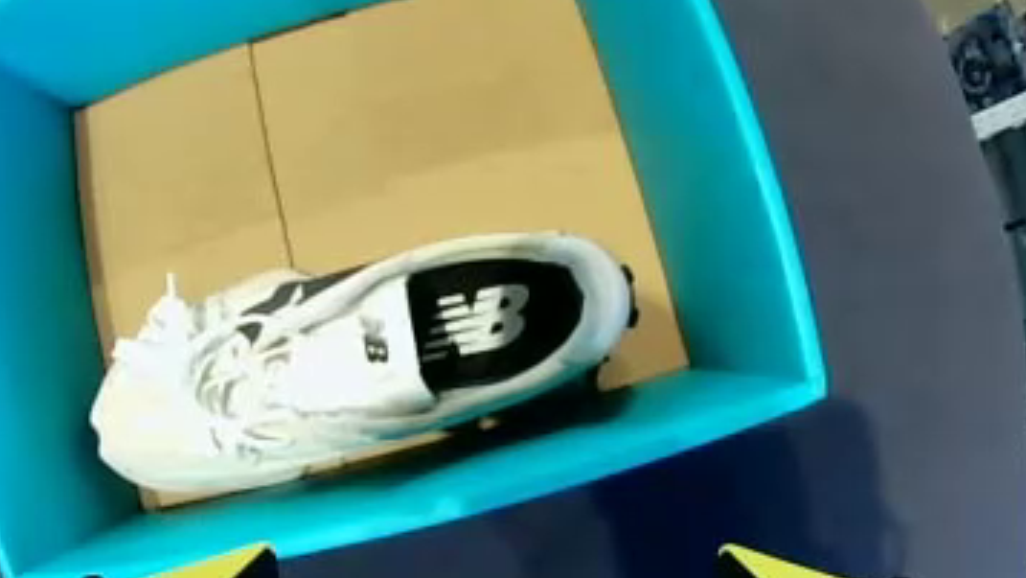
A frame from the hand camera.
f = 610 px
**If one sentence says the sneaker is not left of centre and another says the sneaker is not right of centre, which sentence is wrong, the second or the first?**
the first

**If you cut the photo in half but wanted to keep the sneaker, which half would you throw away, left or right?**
right

